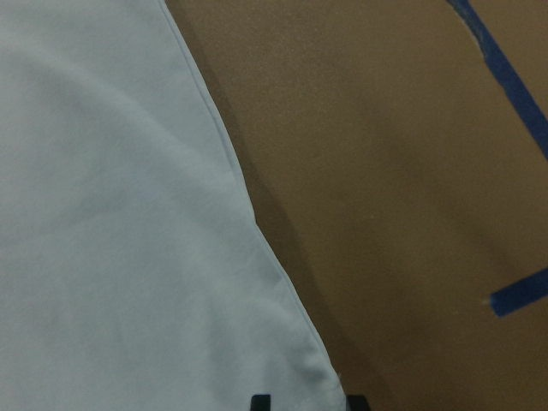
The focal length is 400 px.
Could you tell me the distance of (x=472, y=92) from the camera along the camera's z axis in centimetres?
19.2

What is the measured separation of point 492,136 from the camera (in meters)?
0.186

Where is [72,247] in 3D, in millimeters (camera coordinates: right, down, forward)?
(-99, 21, 194)

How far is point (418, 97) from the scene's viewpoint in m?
0.194

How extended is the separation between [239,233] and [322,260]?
4.0 cm

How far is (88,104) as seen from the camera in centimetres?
20.9

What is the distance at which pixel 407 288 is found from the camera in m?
0.176

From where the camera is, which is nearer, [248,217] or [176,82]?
[248,217]

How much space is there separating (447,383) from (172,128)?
172mm

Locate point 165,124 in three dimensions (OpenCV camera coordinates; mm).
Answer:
(-56, -41, 202)

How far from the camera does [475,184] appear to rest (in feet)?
0.599

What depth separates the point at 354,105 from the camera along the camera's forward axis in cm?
19.6

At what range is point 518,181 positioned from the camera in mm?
181

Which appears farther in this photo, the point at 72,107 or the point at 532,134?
the point at 72,107

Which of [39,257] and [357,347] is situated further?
[39,257]

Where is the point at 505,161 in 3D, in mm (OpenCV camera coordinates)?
(107, -20, 183)

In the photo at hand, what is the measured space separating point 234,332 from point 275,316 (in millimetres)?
20

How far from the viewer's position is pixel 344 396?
0.553 feet

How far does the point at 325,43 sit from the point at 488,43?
8.0 cm

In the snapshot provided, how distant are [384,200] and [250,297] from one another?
0.250 ft

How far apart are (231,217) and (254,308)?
43 mm
